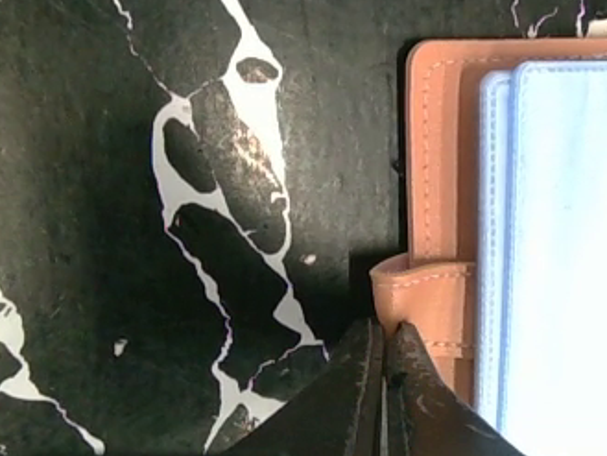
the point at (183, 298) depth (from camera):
13.9 centimeters
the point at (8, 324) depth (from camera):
13.2 centimeters
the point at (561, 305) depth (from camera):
14.6 centimeters
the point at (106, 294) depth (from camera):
13.6 centimeters
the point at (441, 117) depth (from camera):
14.0 centimeters
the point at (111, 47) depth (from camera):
12.6 centimeters
